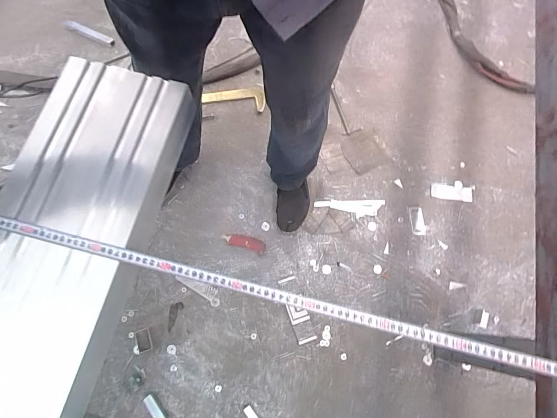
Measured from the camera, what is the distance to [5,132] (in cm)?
122.5

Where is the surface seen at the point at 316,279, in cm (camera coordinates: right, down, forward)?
(12.2, 22.9, 110.9)

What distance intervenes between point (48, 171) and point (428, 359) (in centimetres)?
109.9

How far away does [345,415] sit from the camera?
1013 millimetres

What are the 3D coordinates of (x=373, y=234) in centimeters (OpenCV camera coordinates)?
(32.0, 8.6, 116.2)

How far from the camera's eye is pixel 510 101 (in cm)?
131.9

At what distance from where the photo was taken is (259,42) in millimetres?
601

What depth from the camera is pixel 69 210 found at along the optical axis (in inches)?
19.17

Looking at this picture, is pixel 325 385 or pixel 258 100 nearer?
pixel 325 385

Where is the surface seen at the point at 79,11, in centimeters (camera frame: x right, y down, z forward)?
(-84.3, -83.7, 145.3)

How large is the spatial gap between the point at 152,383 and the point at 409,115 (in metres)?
1.26

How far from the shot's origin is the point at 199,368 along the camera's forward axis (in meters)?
1.02

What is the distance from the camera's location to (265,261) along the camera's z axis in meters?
1.12

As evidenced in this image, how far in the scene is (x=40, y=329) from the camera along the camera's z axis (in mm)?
443

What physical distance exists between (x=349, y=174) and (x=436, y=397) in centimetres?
74.8

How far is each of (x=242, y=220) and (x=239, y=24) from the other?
0.83 metres

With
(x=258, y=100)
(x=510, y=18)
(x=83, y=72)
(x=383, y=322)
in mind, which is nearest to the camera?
(x=383, y=322)

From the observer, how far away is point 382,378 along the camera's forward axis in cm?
104.5

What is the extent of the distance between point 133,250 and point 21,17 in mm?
1539

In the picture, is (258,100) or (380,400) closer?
(380,400)

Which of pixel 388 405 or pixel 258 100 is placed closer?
pixel 388 405

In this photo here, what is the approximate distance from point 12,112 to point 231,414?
1306 mm

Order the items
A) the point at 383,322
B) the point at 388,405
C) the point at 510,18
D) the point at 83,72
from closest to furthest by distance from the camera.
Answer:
1. the point at 383,322
2. the point at 83,72
3. the point at 388,405
4. the point at 510,18
